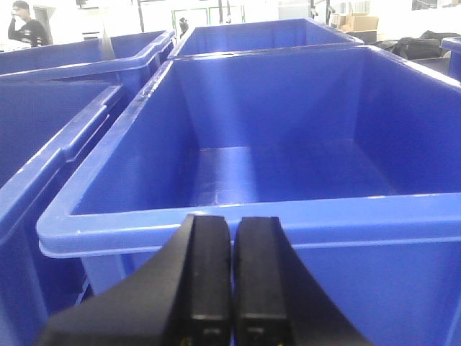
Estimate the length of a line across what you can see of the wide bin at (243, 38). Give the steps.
Real size ~ 34.8 cm
Edge pixels: (178, 43), (339, 31)
Size in pixels = sqrt((339 - 178)**2 + (43 - 31)**2) = 161 px
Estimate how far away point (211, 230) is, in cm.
10.6
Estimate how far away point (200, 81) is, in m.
0.61
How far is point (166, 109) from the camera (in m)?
0.49
